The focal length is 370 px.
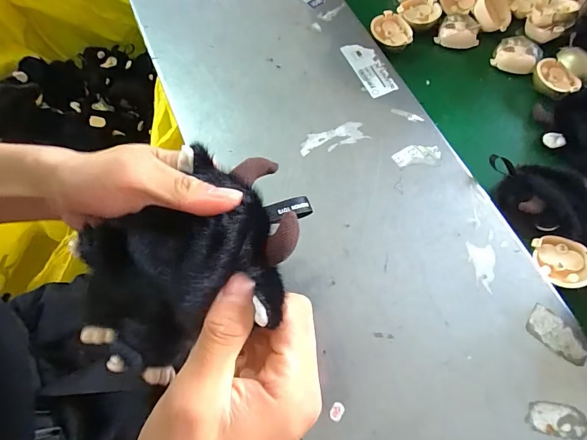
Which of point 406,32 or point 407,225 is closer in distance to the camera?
point 407,225

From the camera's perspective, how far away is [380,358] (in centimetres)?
30.1

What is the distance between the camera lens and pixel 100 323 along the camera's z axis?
23.7 centimetres

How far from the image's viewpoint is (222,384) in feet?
0.573

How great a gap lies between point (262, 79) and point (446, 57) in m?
0.228

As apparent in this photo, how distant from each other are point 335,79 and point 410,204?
16.7 cm

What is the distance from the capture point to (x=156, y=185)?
7.85 inches

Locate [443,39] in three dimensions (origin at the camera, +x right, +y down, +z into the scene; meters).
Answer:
(0.180, -0.217, 0.419)

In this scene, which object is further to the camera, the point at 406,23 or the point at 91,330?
the point at 406,23

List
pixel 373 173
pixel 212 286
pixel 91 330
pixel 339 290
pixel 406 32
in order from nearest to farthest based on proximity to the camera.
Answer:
pixel 212 286 < pixel 91 330 < pixel 339 290 < pixel 373 173 < pixel 406 32

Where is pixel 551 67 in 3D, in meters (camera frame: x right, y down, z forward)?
(0.289, -0.171, 0.385)

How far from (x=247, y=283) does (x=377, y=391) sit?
0.169 m

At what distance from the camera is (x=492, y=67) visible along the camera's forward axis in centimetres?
41.1

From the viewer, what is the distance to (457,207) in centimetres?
33.4

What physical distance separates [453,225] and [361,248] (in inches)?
3.47

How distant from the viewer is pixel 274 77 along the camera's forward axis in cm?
41.1

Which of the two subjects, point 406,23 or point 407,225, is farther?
point 406,23

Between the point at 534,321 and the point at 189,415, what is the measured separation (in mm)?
274

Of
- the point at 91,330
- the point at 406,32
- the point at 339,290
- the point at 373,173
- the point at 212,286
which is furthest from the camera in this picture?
the point at 406,32

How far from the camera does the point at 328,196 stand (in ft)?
1.152

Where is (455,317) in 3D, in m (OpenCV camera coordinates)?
(0.135, 0.080, 0.304)

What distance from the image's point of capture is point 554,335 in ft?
0.954

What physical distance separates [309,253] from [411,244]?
93 millimetres
